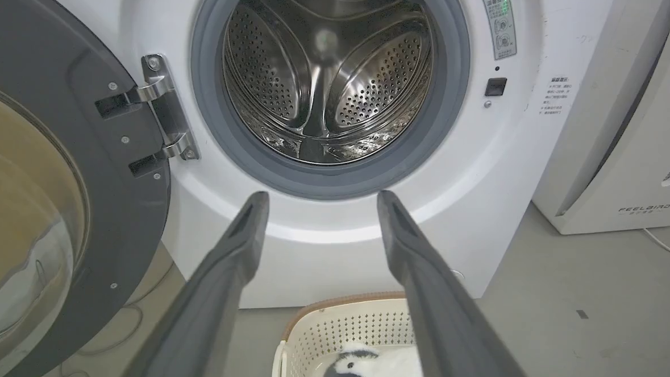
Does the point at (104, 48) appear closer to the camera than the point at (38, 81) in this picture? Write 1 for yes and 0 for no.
0
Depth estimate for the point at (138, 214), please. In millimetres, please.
The point at (138, 214) sits about 333 mm away.
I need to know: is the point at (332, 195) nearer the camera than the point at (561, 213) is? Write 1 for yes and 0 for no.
1
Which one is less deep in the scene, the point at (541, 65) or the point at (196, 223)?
Pretty sure it's the point at (541, 65).
